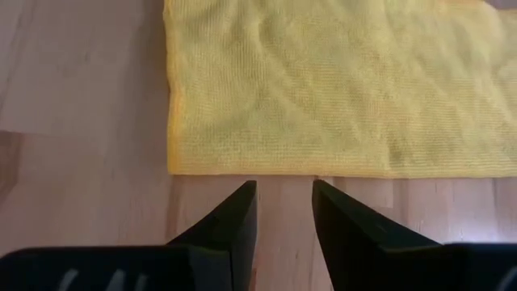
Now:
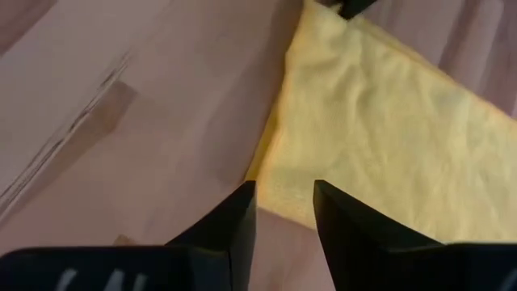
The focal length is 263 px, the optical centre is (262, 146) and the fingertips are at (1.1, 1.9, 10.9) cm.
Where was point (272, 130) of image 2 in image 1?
[169, 95]
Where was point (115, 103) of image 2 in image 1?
[5, 155]
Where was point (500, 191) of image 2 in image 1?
[442, 70]
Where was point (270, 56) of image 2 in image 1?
[151, 28]
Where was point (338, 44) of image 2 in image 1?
out of view
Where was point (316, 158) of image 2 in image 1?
[231, 106]
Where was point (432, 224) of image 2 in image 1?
[382, 128]
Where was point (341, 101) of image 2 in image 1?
[241, 41]
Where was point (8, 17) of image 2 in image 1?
out of view
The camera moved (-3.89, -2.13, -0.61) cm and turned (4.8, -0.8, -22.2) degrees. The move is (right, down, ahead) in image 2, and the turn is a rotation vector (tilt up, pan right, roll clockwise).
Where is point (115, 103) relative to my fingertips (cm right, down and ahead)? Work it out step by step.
Same point in image 1: (5, 155)
Lens distortion: small
With the camera's turn undone = (5, 155) rotated by (-4.8, 0.8, 22.2) degrees = (25, 81)
Shift in x = 25 - 115 = -90 px
Pixels from centre = 25 - 262 = -237 px
Depth = (focal length * move right - pixels from centre * move ahead) / shift = (263 * (-3.89) - (-237) * (-0.61)) / (-90) = (-1023.07 - 144.57) / (-90) = -1167.64 / (-90) = 13.0 cm
Right of the camera = (x - centre x) * depth / focal length = (115 - 262) * 13.0 / 263 = -7.3 cm
Down from the camera = (y - centre y) * depth / focal length = (103 - 146) * 13.0 / 263 = -2.1 cm
Offset = (right, down, depth) - fingertips = (-7.3, -2.1, 13.0) - (1.1, 1.9, 10.9) = (-8.4, -4.0, 2.1) cm
Between the fingers? no
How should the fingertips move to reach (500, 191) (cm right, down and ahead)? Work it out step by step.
Same point in image 1: (442, 70)
Lens distortion: small
With the camera's turn undone = (442, 70) rotated by (-4.8, 0.8, 22.2) degrees = (457, 166)
Shift in x = 457 - 500 = -43 px
Pixels from centre = 457 - 262 = 195 px
Depth = (focal length * move right - pixels from centre * move ahead) / shift = (263 * (-3.89) - 195 * (-0.61)) / (-43) = (-1023.07 - (-118.95)) / (-43) = -904.12 / (-43) = 21.0 cm
Right of the camera ~ 19.3 cm
Down from the camera ~ 3.7 cm
Offset = (right, down, depth) - fingertips = (19.3, 3.7, 21.0) - (1.1, 1.9, 10.9) = (18.2, 1.8, 10.1) cm
Between the fingers? no
